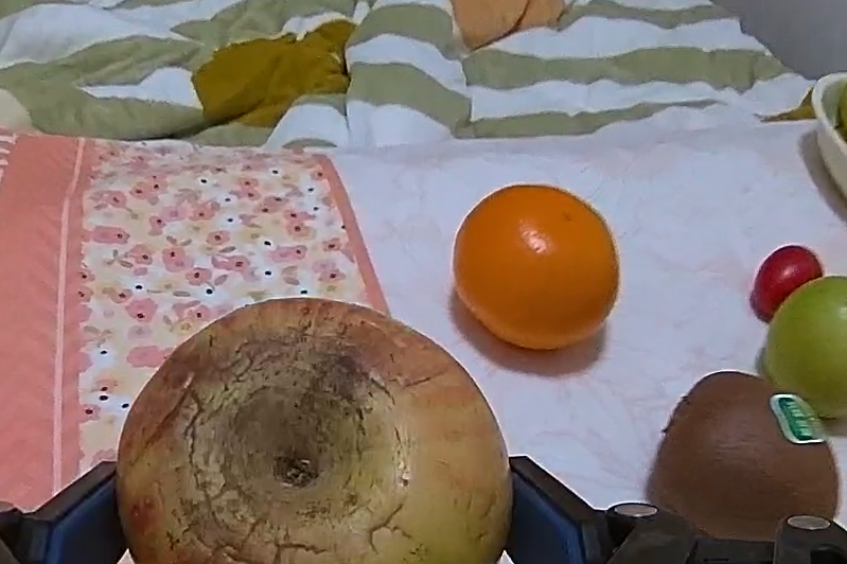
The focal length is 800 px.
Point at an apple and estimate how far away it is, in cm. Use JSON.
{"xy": [312, 490], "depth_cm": 11.6}
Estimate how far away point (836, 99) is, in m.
0.403
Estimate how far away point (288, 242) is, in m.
0.308
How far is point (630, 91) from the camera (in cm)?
81.7
